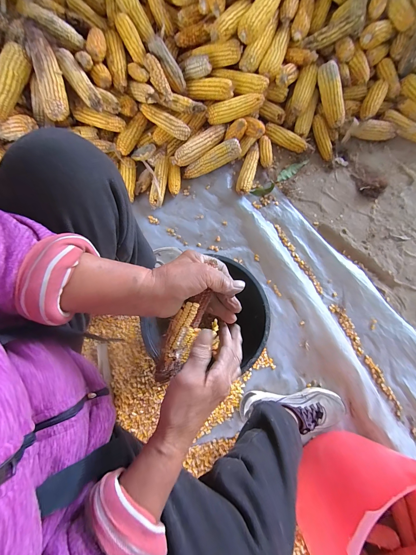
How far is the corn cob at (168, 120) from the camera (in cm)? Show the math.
Opposite edges: (139, 105), (189, 137)
True span ≈ 14.2 cm
Span in pixels = √((189 − 139)² + (137 − 105)²) = 59 px
Focal length ≈ 250 px
Distance = focal length × true span ÷ span in pixels = 250 × 14.2 ÷ 59 = 60.2 cm
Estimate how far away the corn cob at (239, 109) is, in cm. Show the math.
Opposite edges: (207, 117), (264, 99)
True span ≈ 14.7 cm
Span in pixels = √((264 − 207)² + (117 − 99)²) = 60 px
Distance = focal length × true span ÷ span in pixels = 250 × 14.7 ÷ 60 = 61.2 cm
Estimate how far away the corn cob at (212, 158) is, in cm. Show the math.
Opposite edges: (183, 174), (240, 146)
True span ≈ 16.6 cm
Span in pixels = √((240 − 183)² + (174 − 146)²) = 64 px
Distance = focal length × true span ÷ span in pixels = 250 × 16.6 ÷ 64 = 64.8 cm
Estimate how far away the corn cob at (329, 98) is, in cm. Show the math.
Opposite edges: (325, 62), (337, 128)
True span ≈ 16.2 cm
Span in pixels = √((337 − 325)² + (128 − 62)²) = 67 px
Distance = focal length × true span ÷ span in pixels = 250 × 16.2 ÷ 67 = 60.4 cm
